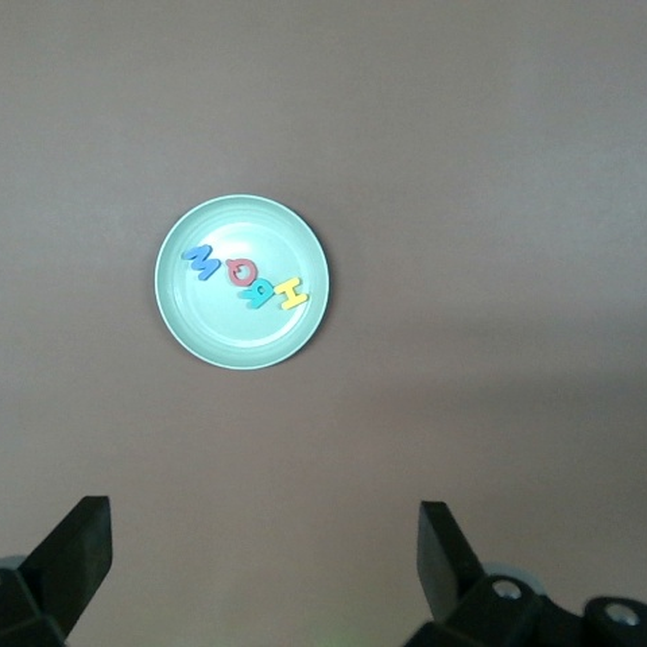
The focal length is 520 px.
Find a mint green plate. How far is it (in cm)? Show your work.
Pixel: (209, 316)
Opposite edges: (155, 282), (328, 282)
Apparent size = 328 - 155 = 173 px
True size ≈ 19.9 cm
Distance = focal length × true size / apparent size = 520 × 19.9 / 173 = 59.8 cm
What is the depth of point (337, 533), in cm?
66.1
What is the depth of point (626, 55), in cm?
57.6
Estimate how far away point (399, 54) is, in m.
0.58
